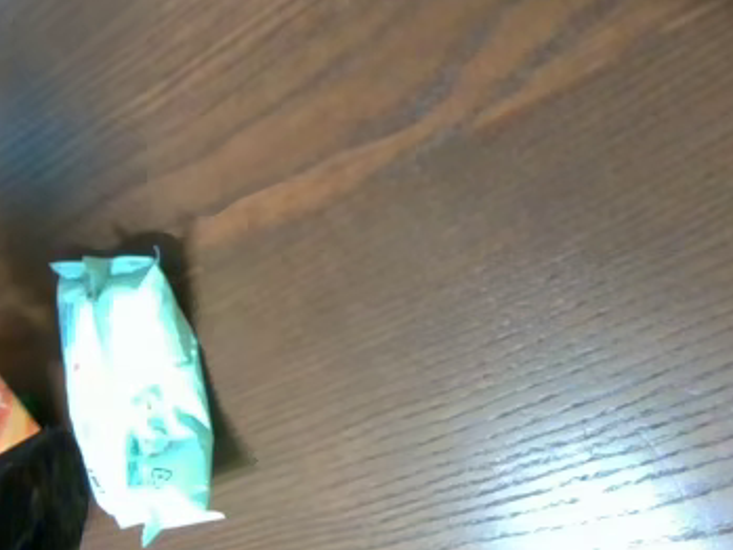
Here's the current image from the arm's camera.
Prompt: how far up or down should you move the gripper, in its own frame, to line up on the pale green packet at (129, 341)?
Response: You'd move 9.8 centimetres down.

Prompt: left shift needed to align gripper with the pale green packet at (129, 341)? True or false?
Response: true

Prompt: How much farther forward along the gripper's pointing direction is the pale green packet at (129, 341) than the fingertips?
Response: Close to 17.3 centimetres.

